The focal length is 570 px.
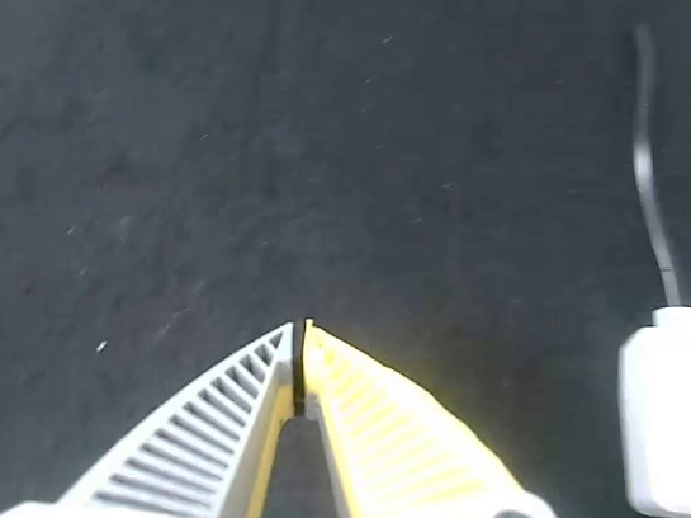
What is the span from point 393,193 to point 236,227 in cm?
5.9

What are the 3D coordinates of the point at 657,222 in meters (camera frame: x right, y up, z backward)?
(0.108, 0.013, -0.201)

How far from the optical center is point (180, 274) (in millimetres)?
204

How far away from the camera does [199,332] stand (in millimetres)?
194

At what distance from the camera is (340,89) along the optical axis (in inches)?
9.64

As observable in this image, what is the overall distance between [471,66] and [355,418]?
18.9cm

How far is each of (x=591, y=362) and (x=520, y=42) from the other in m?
0.14

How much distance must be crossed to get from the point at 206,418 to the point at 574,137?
0.598ft

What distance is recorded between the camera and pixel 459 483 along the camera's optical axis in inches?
3.32

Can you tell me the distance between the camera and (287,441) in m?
0.17

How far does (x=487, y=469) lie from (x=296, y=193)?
5.75 inches

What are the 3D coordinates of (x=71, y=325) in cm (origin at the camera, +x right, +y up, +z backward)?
(-9.6, -2.3, -20.0)

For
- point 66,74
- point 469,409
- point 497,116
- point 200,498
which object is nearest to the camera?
point 200,498

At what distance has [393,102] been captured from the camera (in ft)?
0.78

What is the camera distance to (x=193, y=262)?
0.677 feet

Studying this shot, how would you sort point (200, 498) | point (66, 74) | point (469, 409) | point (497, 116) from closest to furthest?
point (200, 498) < point (469, 409) < point (497, 116) < point (66, 74)

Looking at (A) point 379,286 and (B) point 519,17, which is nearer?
(A) point 379,286

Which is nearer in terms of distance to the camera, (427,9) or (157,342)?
(157,342)

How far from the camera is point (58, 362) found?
0.20 m

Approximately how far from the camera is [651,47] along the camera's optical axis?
241 mm

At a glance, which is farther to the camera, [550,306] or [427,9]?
[427,9]

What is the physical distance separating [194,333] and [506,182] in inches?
4.87

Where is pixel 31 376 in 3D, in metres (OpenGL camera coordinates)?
(-0.106, -0.040, -0.194)
